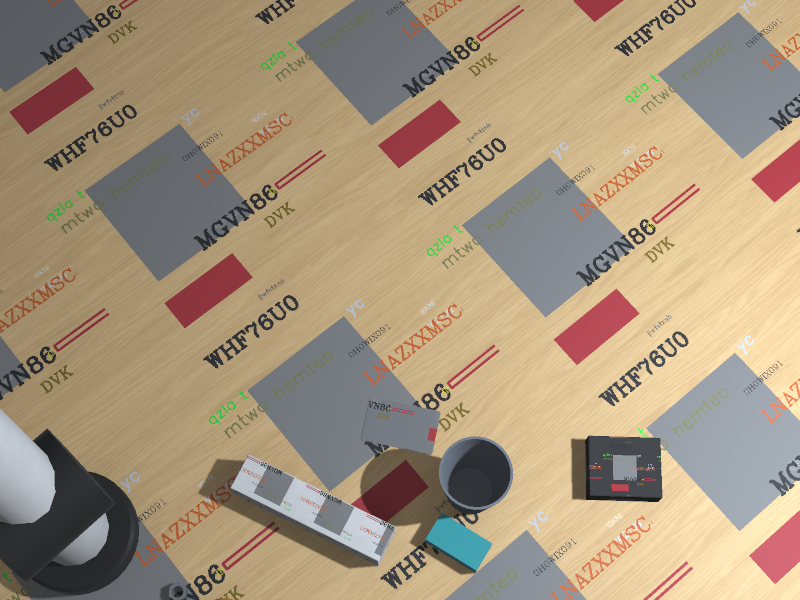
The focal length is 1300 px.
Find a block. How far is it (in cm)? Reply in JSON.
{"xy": [458, 542], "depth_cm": 147.7}
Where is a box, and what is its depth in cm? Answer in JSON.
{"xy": [313, 509], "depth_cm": 147.0}
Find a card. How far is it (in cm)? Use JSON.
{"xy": [401, 425], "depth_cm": 154.3}
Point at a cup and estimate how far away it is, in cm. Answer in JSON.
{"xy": [475, 474], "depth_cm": 152.1}
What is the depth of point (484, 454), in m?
1.48
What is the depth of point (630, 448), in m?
1.51
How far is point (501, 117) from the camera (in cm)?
168.1
